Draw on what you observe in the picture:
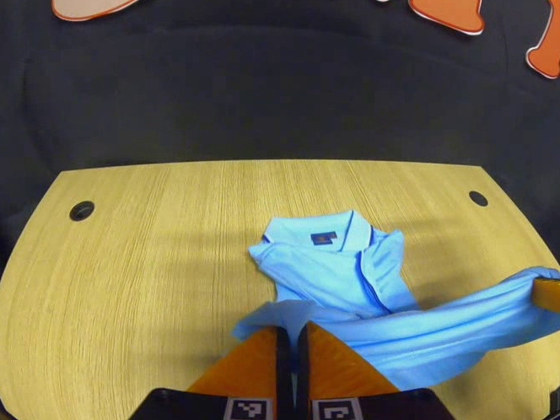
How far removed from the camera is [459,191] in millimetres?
566

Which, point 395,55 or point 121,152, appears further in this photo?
point 121,152

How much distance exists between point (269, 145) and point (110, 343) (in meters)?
0.467

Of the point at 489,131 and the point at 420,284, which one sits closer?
the point at 420,284

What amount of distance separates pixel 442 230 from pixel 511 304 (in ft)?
1.122

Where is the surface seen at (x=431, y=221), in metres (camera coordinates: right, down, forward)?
(0.302, 0.026, 0.479)

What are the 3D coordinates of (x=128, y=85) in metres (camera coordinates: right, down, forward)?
(-0.256, -0.234, 0.354)

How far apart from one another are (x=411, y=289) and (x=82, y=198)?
2.202 feet

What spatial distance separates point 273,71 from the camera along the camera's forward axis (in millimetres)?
361

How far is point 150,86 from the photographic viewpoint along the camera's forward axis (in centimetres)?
36.3

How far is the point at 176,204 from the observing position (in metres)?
0.494

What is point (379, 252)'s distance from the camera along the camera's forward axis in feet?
1.373

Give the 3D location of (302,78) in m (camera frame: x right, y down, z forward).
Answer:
(0.032, -0.234, 0.374)

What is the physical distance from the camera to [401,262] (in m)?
0.404

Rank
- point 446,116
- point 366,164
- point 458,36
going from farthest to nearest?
point 366,164, point 446,116, point 458,36

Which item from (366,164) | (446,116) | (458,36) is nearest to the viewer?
(458,36)

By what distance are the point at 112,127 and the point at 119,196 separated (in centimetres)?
16.6

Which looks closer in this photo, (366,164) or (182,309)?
(182,309)

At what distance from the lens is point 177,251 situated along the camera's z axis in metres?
0.413

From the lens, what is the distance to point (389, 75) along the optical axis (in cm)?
37.3

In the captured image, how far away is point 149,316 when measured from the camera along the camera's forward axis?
321mm

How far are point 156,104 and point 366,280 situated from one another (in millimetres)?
467

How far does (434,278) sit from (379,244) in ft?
0.389
